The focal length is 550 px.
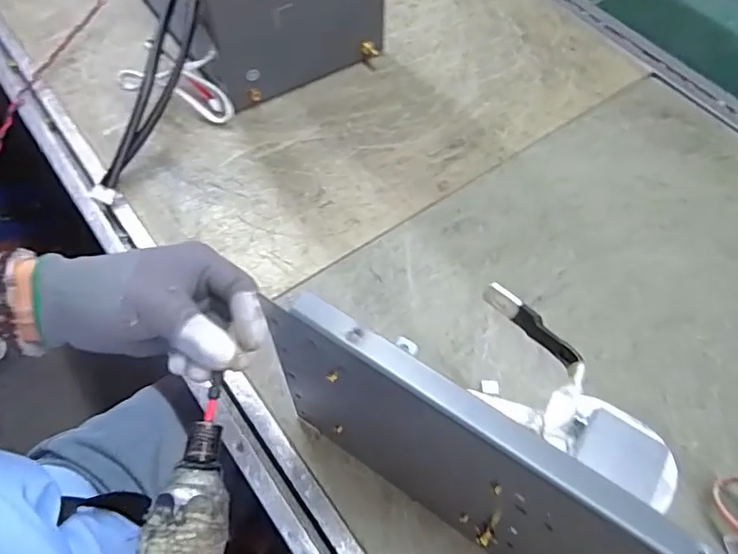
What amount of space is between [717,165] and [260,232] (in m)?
0.50

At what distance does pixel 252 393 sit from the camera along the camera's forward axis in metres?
0.45

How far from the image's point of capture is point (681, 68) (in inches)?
26.57

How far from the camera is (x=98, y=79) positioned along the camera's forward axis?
637 mm

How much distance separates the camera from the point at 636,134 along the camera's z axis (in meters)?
0.61

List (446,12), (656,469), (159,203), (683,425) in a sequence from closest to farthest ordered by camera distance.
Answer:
(656,469) < (683,425) < (159,203) < (446,12)

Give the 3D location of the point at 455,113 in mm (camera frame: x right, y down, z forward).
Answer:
(99, -187, 621)

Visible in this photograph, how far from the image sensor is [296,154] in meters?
0.58

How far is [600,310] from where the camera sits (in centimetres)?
49.1

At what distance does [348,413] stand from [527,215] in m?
0.29

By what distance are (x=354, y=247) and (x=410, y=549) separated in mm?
264

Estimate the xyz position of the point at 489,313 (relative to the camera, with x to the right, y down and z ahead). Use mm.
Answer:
(109, 32, 484)

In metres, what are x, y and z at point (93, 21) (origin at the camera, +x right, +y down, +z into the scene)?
(-0.340, -0.317, 0.695)

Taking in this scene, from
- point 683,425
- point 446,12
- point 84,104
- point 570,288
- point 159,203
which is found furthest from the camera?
point 446,12

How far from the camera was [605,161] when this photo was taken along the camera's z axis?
0.59 m

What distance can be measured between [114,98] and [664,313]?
61.7 centimetres

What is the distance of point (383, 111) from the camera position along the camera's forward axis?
0.62 metres

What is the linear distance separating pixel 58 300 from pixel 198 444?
115 mm

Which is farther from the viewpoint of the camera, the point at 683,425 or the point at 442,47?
the point at 442,47

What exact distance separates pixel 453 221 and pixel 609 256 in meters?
0.15

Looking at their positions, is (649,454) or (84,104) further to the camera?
(84,104)

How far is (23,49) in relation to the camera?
67.3 centimetres

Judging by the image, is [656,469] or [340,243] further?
[340,243]
